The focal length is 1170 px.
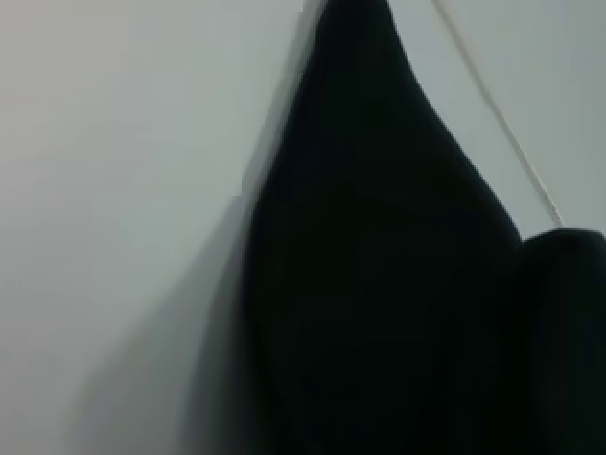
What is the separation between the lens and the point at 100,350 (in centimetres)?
16.9

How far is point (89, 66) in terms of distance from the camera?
18.4 cm

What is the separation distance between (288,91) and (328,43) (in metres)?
0.019

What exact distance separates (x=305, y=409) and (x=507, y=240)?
0.361 ft

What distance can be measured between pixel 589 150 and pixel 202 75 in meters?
0.221

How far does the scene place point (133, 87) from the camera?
192mm

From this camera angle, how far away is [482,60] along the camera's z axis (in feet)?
1.093

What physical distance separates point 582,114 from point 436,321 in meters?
0.176

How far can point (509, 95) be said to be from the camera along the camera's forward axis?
13.56 inches

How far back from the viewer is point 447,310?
256 mm

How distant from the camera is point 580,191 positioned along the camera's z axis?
379 millimetres

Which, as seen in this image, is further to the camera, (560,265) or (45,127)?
(560,265)

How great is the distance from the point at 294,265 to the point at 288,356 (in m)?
0.018

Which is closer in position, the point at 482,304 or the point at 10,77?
the point at 10,77

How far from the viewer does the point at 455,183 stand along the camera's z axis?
278mm

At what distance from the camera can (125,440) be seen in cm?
16.8

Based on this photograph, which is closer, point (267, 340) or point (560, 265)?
point (267, 340)

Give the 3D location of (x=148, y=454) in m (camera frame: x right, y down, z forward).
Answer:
(-0.023, 0.033, 0.171)

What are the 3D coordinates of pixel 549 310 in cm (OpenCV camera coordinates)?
(5.5, 1.8, 25.7)

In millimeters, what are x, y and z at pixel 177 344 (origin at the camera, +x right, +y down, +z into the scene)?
(-20, 18, 183)
